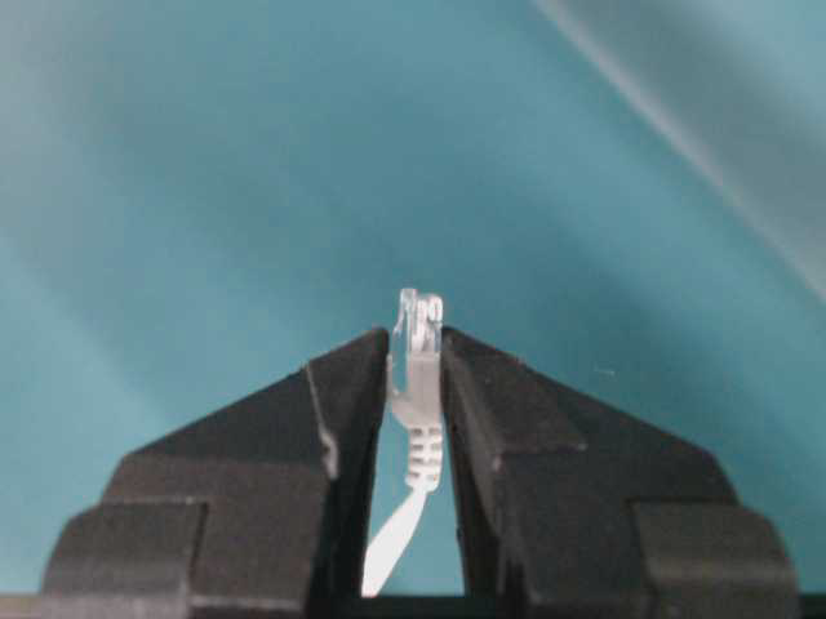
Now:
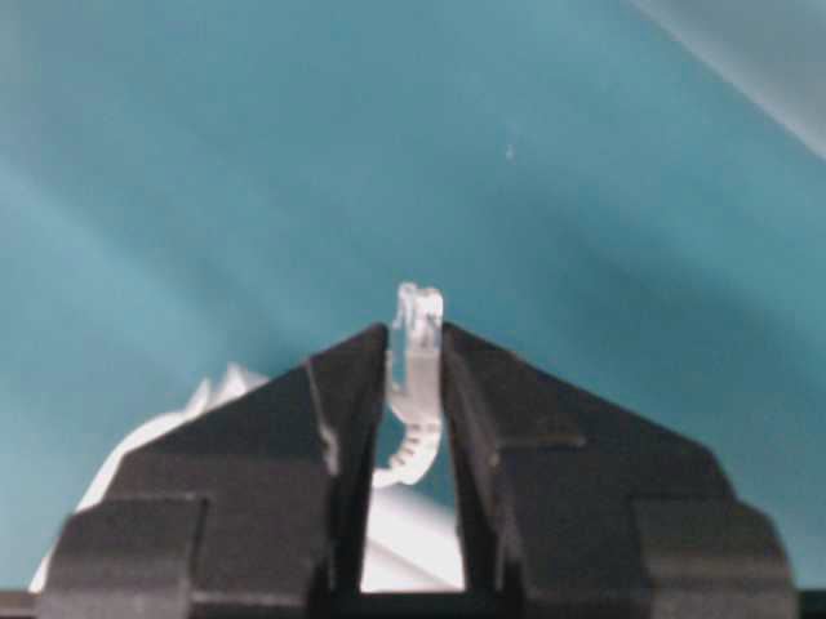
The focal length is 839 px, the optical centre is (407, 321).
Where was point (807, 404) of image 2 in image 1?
out of view
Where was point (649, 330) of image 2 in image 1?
hidden
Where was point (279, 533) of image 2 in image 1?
on the gripper
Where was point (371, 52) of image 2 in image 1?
[470, 259]
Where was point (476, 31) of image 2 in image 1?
[581, 246]
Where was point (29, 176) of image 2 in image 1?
[109, 361]
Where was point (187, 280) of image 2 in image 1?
hidden
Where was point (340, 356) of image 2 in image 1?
on the gripper
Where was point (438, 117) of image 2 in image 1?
[532, 337]
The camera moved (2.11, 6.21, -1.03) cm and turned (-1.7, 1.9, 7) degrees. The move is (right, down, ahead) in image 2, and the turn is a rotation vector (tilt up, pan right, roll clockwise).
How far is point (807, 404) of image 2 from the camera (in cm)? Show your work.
Match in image 1: out of view, so can't triangulate
Depth ≈ 27.8 cm
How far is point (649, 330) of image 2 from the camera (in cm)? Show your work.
Match in image 1: hidden, so can't triangulate
Depth ≈ 27.7 cm
